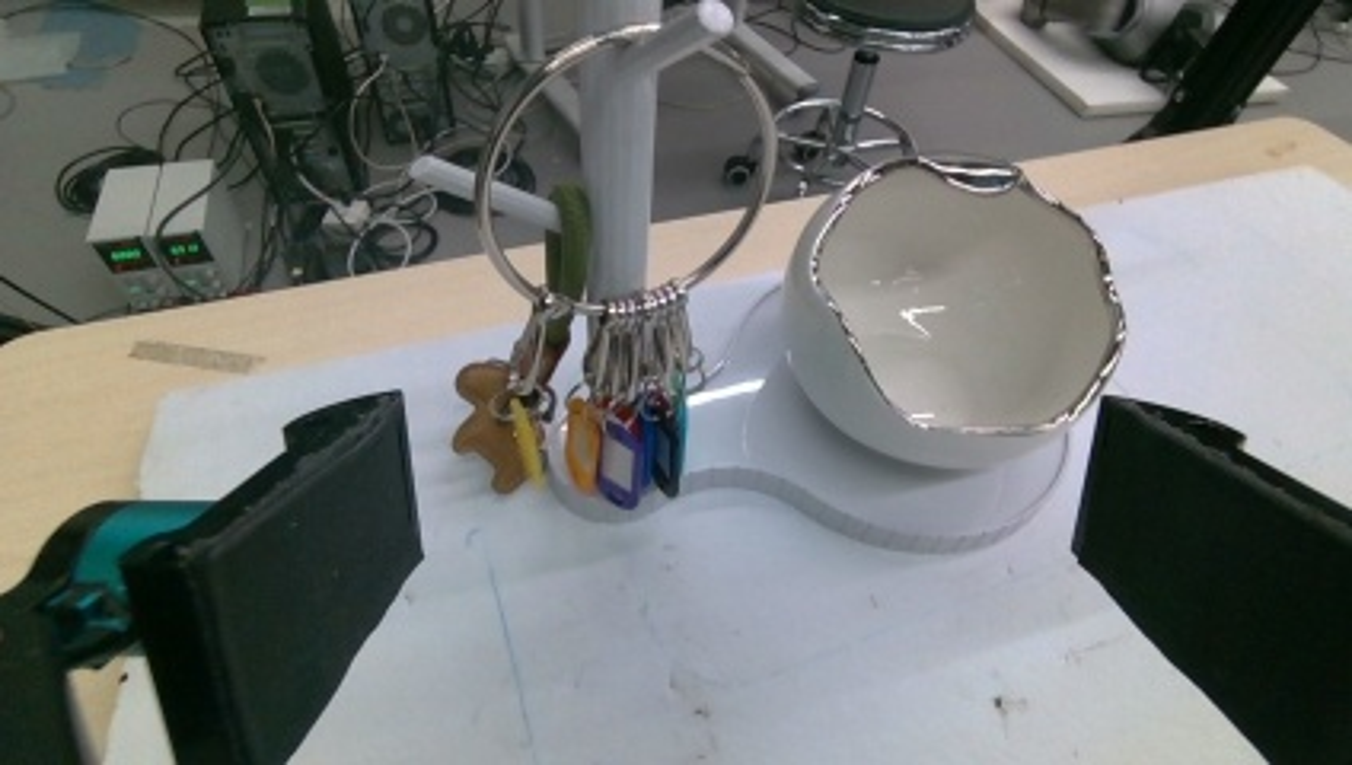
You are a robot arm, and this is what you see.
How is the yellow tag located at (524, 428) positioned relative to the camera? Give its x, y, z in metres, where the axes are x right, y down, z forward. [-0.062, 0.019, 0.281]
